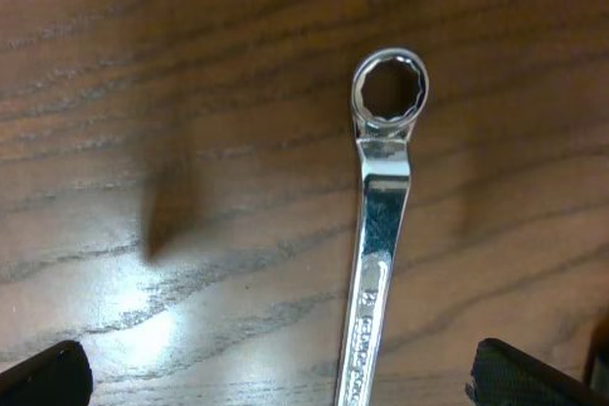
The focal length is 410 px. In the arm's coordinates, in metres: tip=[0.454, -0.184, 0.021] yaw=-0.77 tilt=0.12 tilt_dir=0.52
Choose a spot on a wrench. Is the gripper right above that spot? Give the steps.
Wrench: at (375, 263)
Spot straight below the gripper: (269, 308)
Offset right in the image ≈ 0.026 m
Offset up in the image ≈ 0.021 m
Image right, in the arm's axes = (cos(yaw), sin(yaw)) = (cos(-0.77), sin(-0.77)) = (0.718, -0.696)
Image up, in the arm's axes = (-sin(yaw), cos(yaw)) = (0.696, 0.718)
Move = offset right · image right + offset up · image up = 0.026 · (0.718, -0.696) + 0.021 · (0.696, 0.718) = (0.033, -0.003) m
Target = tip + move = (0.454, -0.184) + (0.033, -0.003) = (0.487, -0.187) m
Length of the move = √(0.033² + (-0.003)²) = 0.033 m
Lined up (within 0.02 m)? 0.033 ≥ 0.02, so no
